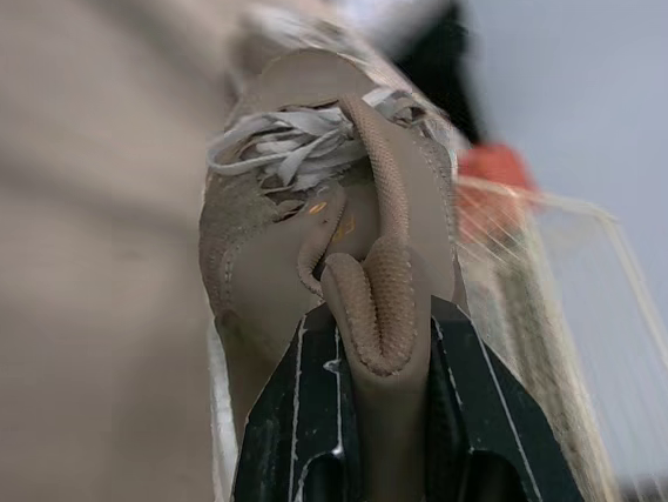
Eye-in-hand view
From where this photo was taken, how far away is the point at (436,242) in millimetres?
Roughly 102 millimeters from the viewpoint.

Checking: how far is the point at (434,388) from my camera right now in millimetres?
It's about 65 millimeters away.

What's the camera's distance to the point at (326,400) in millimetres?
It's roughly 60 millimeters from the lens.

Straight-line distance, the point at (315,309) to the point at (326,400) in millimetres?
They're about 20 millimeters apart.

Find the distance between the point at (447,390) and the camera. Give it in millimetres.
Looks like 63 millimeters.

